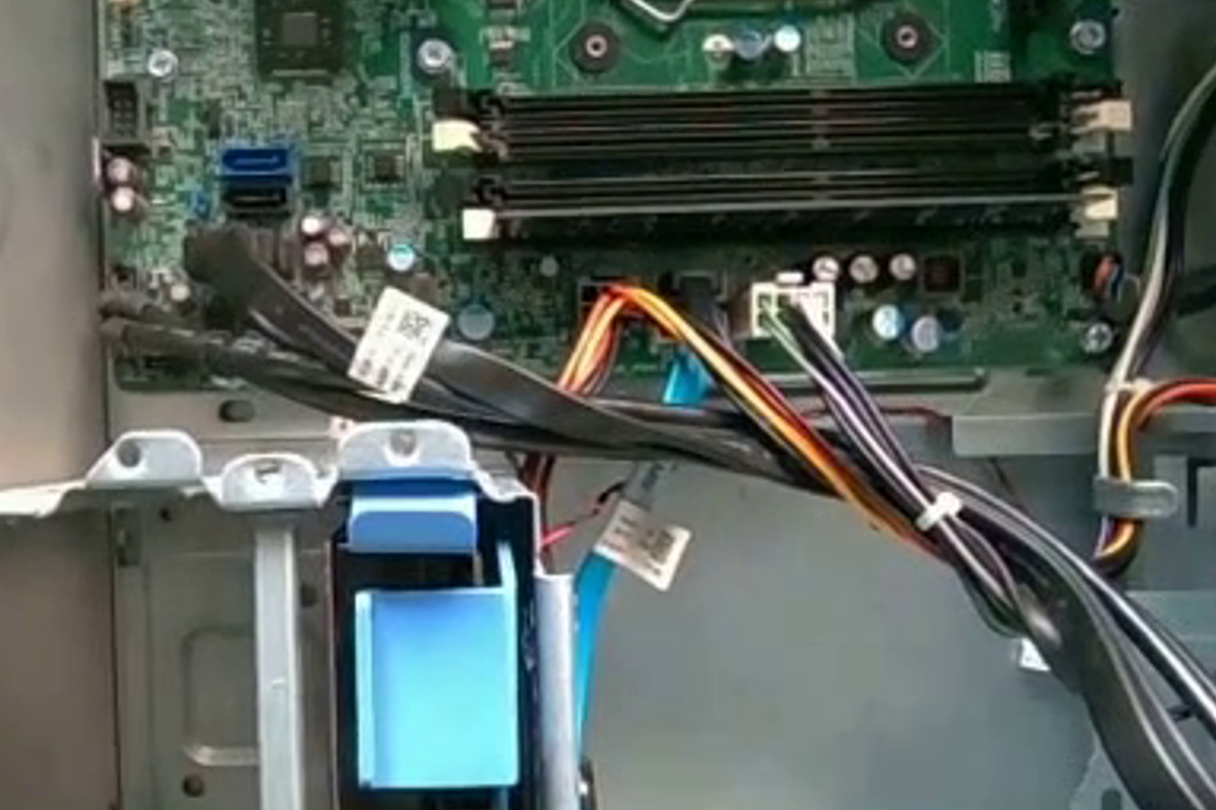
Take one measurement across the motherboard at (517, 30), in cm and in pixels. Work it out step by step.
True span ~ 24.2 cm
Endpoints: (103, 30), (1109, 30)
Apparent span = 1109 - 103 = 1006 px
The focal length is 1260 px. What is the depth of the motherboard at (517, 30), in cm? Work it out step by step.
Depth = focal length * true span / apparent span = 1260 * 24.2 / 1006 = 30.3 cm
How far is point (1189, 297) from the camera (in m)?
0.309
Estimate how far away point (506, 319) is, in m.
0.303
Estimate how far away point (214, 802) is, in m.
0.319
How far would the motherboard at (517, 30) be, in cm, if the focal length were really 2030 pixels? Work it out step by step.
Depth = focal length * true span / apparent span = 2030 * 24.2 / 1006 = 48.8 cm
